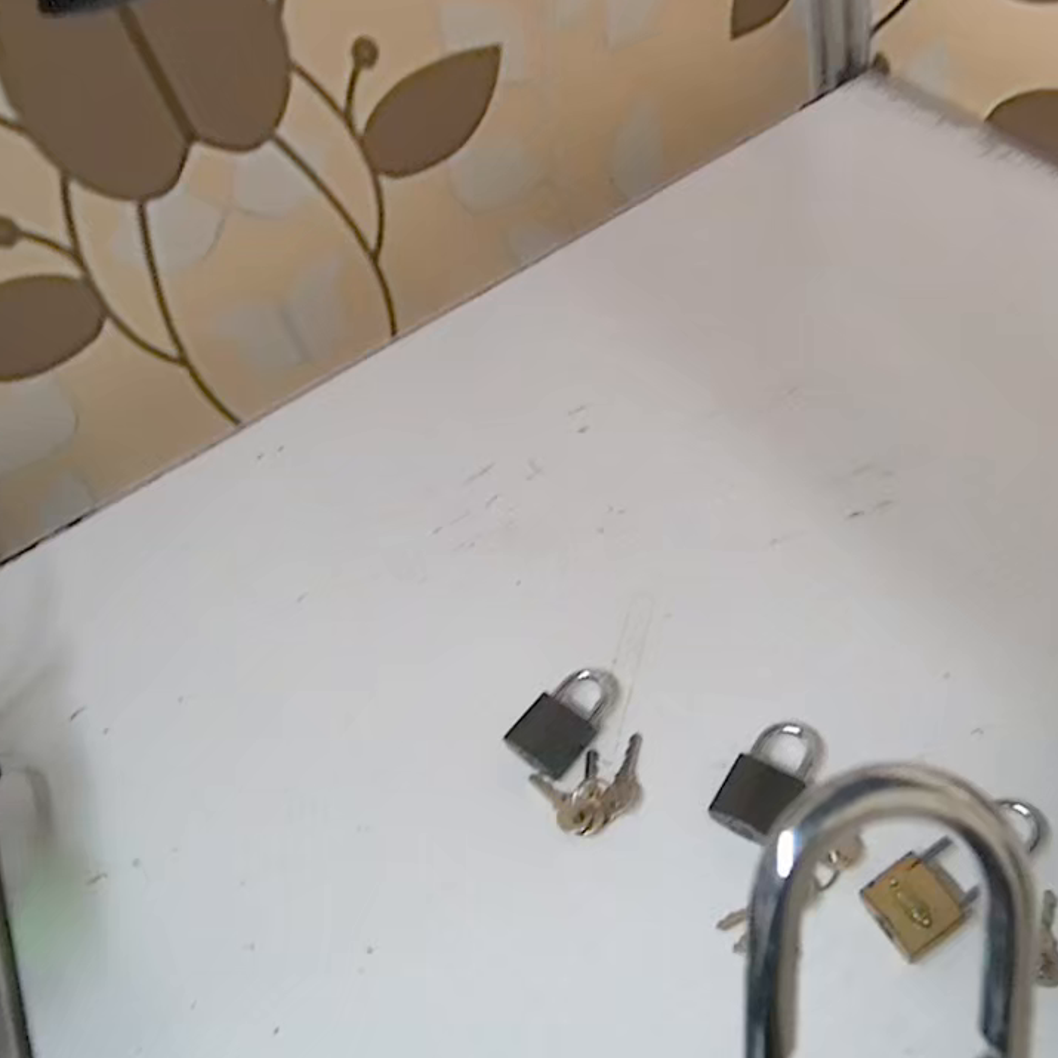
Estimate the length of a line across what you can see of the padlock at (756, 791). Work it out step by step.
Real size ≈ 5.5 cm
Edges: (732, 829), (801, 725)
Apparent size = sqrt((801 - 732)^2 + (829 - 725)^2) = 125 px
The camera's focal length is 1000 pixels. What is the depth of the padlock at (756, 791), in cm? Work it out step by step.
Distance = focal length * real size / apparent size = 1000 * 5.5 / 125 = 44.0 cm
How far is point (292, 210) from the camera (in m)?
0.651
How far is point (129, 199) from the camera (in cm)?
59.6
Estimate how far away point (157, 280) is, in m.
0.629
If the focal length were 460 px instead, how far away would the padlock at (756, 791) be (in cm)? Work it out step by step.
Distance = focal length * real size / apparent size = 460 * 5.5 / 125 = 20.2 cm
